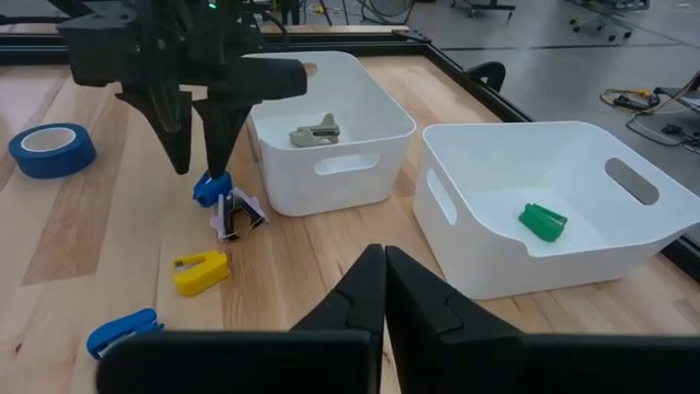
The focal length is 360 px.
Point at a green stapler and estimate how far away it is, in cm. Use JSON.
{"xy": [543, 222], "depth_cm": 33.3}
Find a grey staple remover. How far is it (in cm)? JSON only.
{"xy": [315, 132], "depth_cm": 40.2}
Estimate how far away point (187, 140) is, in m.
0.322
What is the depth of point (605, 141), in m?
0.341
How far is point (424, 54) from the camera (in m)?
0.692
